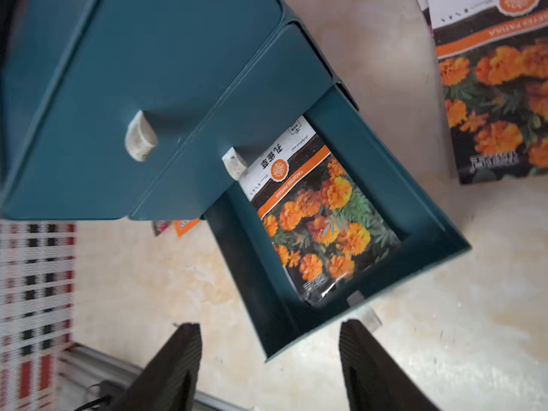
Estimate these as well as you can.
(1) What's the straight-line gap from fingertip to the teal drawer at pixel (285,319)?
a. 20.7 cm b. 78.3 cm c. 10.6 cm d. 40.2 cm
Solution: a
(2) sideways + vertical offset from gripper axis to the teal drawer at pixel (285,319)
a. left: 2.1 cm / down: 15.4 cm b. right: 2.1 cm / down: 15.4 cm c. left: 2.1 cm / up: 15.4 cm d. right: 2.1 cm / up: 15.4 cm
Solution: b
